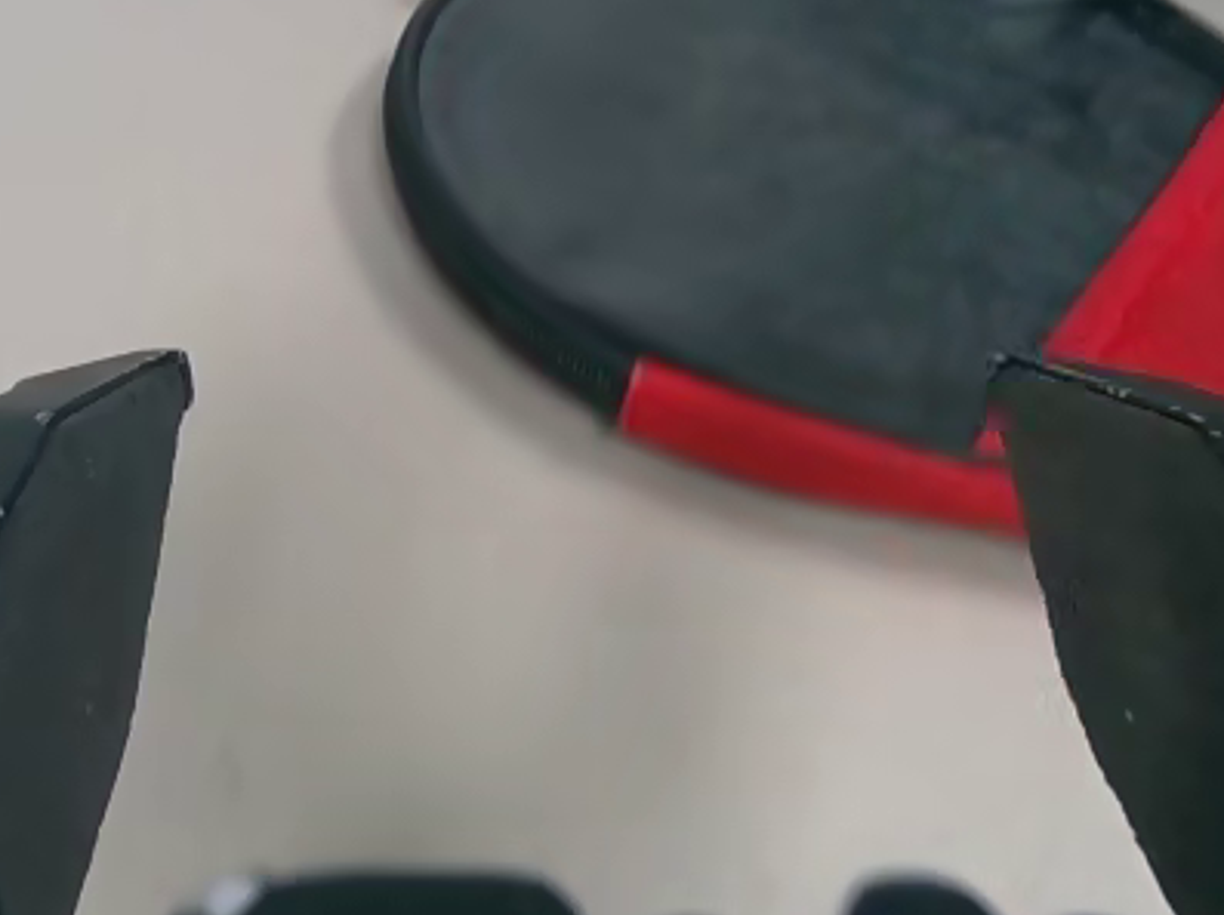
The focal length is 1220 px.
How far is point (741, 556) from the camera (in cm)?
18.7
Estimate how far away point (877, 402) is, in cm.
19.2
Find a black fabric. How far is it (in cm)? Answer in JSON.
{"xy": [812, 130], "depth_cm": 24.1}
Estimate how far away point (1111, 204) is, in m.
0.226
